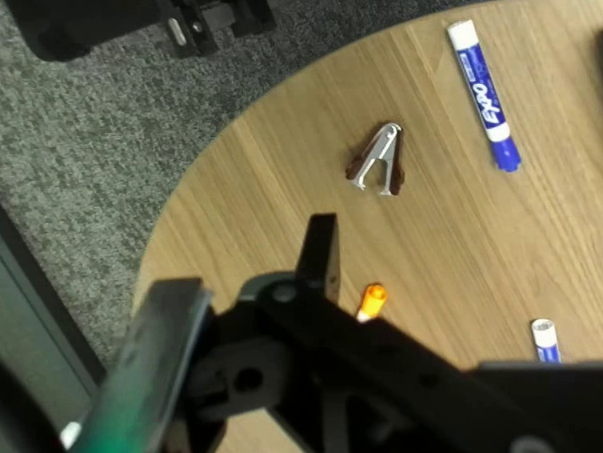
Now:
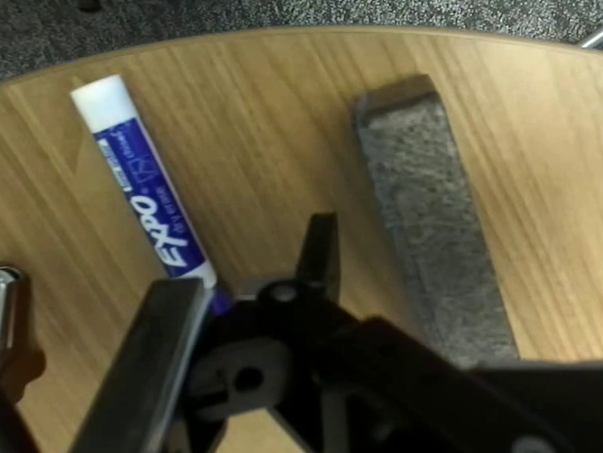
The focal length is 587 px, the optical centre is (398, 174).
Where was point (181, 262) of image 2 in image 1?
[496, 120]
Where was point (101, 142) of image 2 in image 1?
[462, 55]
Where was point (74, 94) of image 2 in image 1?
[449, 29]
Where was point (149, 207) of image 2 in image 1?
[483, 90]
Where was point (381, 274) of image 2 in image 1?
[602, 133]
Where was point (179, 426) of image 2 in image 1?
on the gripper
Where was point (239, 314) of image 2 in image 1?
on the gripper
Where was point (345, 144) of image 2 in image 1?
[590, 57]
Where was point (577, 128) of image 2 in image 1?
out of view
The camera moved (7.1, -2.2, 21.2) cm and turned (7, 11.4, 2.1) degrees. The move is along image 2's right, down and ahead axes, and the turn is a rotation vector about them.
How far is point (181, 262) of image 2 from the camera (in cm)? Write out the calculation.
Same point in image 1: (496, 120)
Lens distortion: small
With the camera's turn undone = (496, 120) rotated by (-7, -11.4, -2.1) degrees = (377, 191)
Disparity in x = 377 − 181 = 196 px
Pixels from centre = 377 − 398 = -21 px
Depth = (focal length × move right − pixels from centre × move ahead) / disparity = (587 × 7.1 − (-21) × 21.2) / 196 = (4167.7 − (-445.2)) / 196 = 4612.9 / 196 = 23.5 cm
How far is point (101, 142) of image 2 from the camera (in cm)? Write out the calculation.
Same point in image 1: (462, 55)
Lens distortion: small
With the camera's turn undone = (462, 55) rotated by (-7, -11.4, -2.1) degrees = (342, 128)
Disparity in x = 342 − 101 = 241 px
Pixels from centre = 342 − 398 = -56 px
Depth = (focal length × move right − pixels from centre × move ahead) / disparity = (587 × 7.1 − (-56) × 21.2) / 241 = (4167.7 − (-1187.2)) / 241 = 5354.9 / 241 = 22.2 cm
